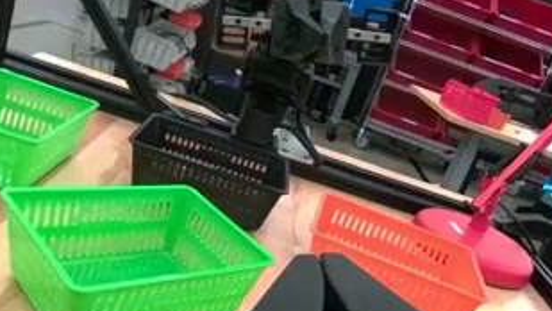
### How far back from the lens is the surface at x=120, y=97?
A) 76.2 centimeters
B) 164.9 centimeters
A)

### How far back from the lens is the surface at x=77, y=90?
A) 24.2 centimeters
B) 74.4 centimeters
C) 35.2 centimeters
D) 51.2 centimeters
B)

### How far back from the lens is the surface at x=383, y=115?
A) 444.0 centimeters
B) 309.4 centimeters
A)

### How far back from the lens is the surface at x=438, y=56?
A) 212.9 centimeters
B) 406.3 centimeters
B)

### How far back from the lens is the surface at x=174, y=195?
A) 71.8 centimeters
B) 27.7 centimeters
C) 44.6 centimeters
C)

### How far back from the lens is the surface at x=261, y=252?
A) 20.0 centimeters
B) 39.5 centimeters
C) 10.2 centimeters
B)

